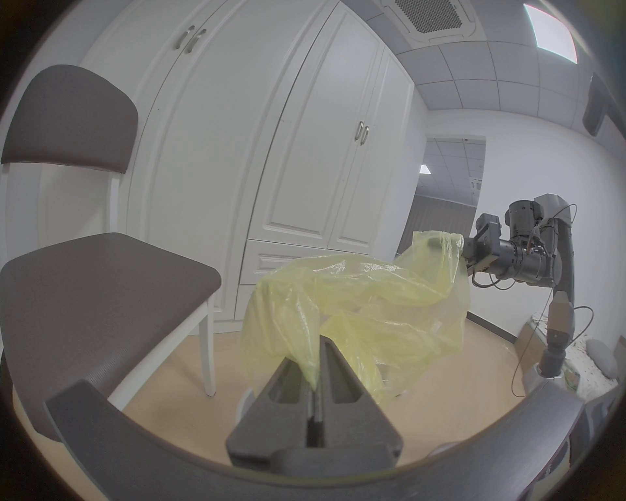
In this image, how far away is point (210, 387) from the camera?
14.16 inches

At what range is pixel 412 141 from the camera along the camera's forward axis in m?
1.865

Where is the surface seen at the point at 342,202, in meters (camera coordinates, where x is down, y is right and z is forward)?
(-0.235, 0.144, 0.793)

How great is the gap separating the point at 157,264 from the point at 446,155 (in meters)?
4.736

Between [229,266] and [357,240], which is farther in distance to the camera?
[357,240]

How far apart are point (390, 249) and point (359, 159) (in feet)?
6.210

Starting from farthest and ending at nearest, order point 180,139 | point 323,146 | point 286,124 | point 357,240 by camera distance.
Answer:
1. point 357,240
2. point 323,146
3. point 286,124
4. point 180,139

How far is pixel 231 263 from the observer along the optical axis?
0.579 m

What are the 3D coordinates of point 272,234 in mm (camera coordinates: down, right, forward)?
(-63, -157, 637)

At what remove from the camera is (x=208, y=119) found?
0.370 meters

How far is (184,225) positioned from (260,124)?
40.7cm

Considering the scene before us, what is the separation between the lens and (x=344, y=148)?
689mm

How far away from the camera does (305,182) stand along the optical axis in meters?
0.641

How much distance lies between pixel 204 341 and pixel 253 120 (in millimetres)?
645

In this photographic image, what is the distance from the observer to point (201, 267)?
0.298 metres

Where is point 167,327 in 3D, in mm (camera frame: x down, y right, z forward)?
(92, -173, 152)

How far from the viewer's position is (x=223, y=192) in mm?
483

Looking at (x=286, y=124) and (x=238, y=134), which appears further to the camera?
(x=286, y=124)

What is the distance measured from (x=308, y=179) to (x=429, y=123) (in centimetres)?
291.0

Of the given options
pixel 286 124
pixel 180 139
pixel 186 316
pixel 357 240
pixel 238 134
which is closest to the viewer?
pixel 186 316

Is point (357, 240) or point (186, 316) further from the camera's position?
point (357, 240)

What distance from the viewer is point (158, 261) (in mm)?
251

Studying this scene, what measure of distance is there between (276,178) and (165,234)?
414 millimetres
